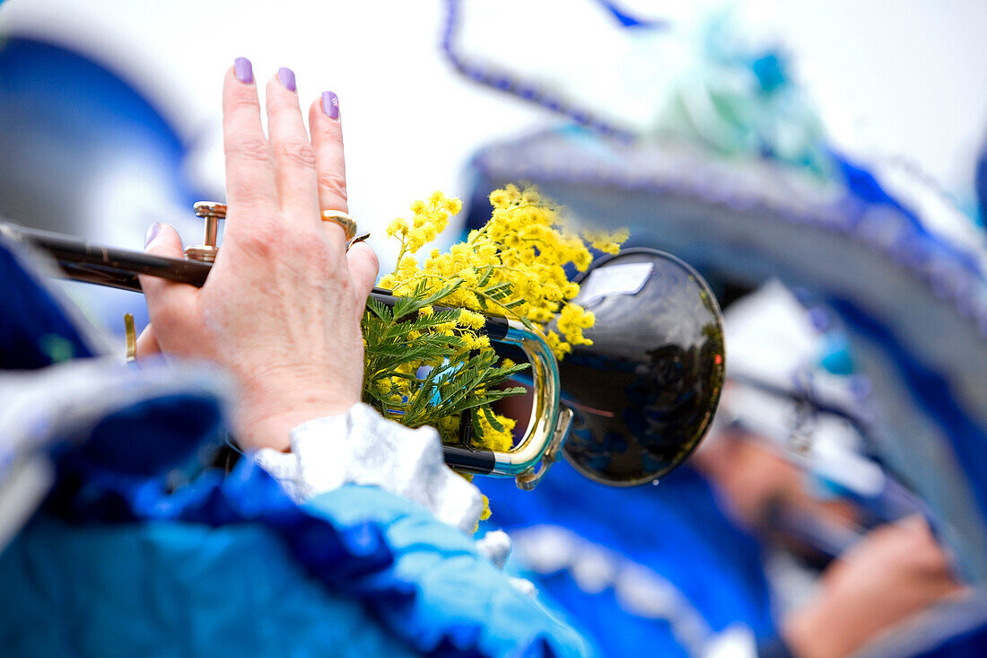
The trumpet bell: how long? Answer: roughly 12.2 cm
From the camera, how far is the trumpet bell? Answer: roughly 46.7 cm
